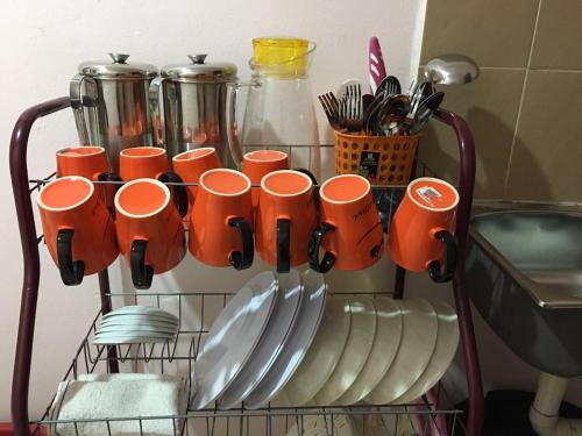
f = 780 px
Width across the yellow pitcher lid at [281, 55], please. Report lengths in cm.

My estimate is 8.6 cm.

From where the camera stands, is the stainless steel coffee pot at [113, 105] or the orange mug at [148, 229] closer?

The orange mug, I think.

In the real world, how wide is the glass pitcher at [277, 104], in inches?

roughly 5.4 in

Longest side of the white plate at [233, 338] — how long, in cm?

24.8 cm end to end.

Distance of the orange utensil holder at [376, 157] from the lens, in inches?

Roughly 46.5 in from the viewpoint.

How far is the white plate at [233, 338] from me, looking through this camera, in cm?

Roughly 125.1 cm from the viewpoint.

